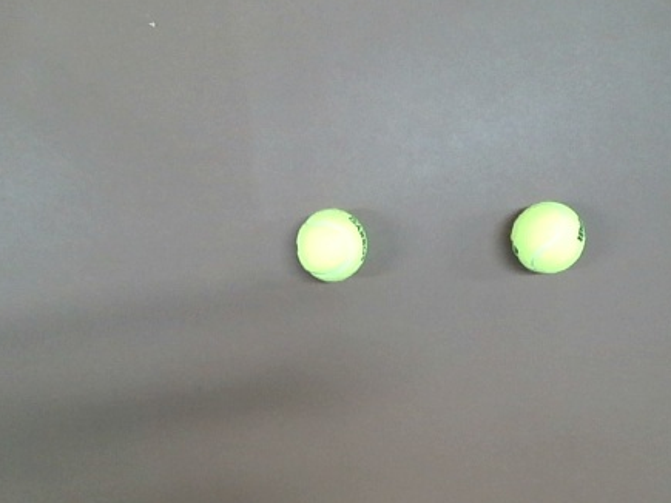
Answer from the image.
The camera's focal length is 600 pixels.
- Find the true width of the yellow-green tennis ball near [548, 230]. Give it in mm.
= 65
